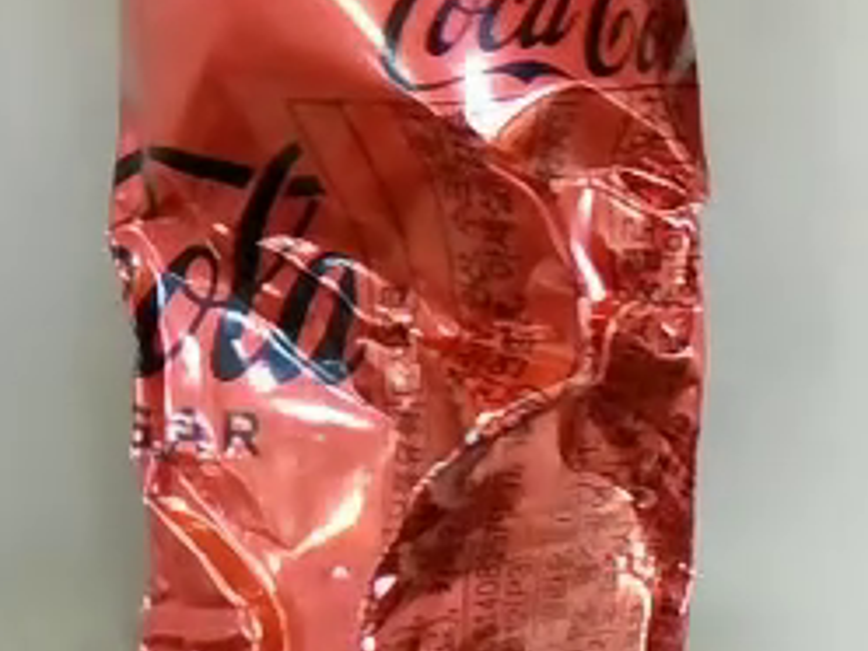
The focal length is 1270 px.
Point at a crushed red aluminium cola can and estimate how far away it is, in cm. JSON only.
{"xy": [407, 194], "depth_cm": 10.4}
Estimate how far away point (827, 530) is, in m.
0.162
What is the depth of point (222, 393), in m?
0.114
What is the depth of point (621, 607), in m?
0.116
